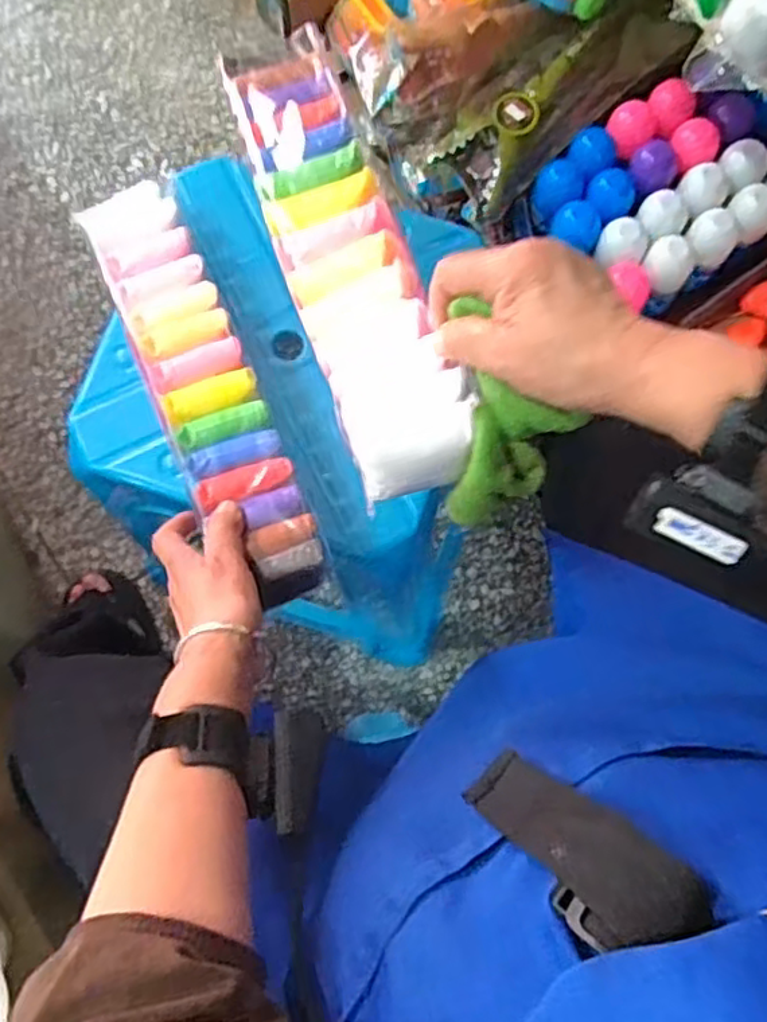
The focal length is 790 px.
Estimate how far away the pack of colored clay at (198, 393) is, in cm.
56.2
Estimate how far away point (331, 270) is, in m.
0.44
